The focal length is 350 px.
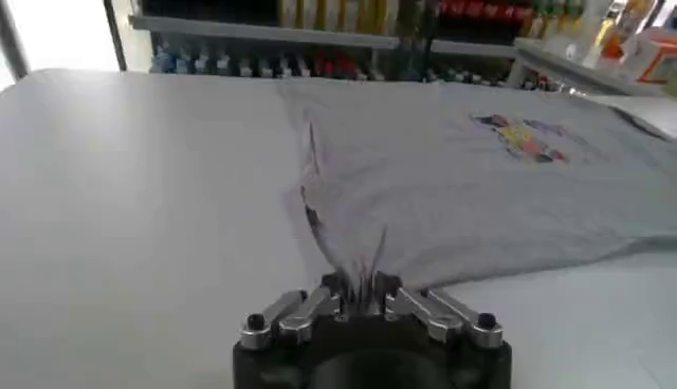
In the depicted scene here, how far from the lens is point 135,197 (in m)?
0.26

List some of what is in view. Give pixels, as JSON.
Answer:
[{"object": "cloth", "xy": [455, 180]}]

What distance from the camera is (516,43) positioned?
1.29 m

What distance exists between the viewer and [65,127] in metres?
0.32

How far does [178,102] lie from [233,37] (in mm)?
953

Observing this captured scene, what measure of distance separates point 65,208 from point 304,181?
0.571 feet

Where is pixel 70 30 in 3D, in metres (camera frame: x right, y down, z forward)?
(-1.200, -0.755, 1.546)

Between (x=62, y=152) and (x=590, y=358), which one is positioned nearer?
(x=590, y=358)

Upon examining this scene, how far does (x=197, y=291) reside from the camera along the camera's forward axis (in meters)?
0.20

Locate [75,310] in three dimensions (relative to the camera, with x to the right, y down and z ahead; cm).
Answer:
(-13.9, 5.9, 18.2)

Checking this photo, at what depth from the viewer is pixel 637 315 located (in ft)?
0.76

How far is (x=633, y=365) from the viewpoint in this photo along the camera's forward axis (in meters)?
0.20

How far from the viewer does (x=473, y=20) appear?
1.32 m

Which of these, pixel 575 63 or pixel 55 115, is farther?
pixel 575 63

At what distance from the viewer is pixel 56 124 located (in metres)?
0.32

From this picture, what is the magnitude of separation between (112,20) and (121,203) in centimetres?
102.5

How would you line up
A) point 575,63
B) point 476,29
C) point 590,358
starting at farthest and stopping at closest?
point 476,29 > point 575,63 > point 590,358

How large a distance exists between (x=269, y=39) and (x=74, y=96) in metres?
0.98
